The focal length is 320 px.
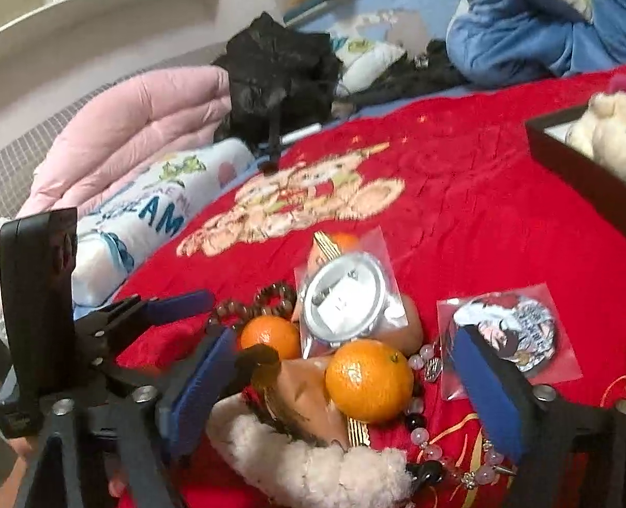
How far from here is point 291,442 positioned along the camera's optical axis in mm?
112

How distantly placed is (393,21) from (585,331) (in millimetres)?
1335

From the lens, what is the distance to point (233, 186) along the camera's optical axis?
0.71 m

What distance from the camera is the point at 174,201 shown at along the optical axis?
0.62 metres

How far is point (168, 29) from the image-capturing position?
122.4cm

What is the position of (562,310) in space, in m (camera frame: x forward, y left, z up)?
(0.123, -0.124, -0.031)

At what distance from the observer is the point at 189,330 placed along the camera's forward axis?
271mm

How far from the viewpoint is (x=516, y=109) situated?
14.89 inches

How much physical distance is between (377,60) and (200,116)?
691 mm

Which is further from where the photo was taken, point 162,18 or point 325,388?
point 162,18

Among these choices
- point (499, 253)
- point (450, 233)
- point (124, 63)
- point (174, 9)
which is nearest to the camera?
point (499, 253)

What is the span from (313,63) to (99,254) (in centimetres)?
97.2

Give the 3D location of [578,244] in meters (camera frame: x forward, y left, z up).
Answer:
(0.147, -0.163, 0.004)

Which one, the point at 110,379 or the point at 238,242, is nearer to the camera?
the point at 110,379

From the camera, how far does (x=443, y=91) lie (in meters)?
0.76

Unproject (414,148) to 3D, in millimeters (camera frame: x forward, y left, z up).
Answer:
(423, -144, 151)

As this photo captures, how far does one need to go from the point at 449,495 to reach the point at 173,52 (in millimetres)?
1783

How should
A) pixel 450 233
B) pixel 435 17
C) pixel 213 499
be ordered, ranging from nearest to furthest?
pixel 213 499
pixel 450 233
pixel 435 17

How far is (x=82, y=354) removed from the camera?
141 mm

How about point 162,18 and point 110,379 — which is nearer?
point 110,379

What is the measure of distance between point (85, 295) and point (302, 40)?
1188mm

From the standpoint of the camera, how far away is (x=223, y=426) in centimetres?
13.1

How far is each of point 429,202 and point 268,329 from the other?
0.19 meters
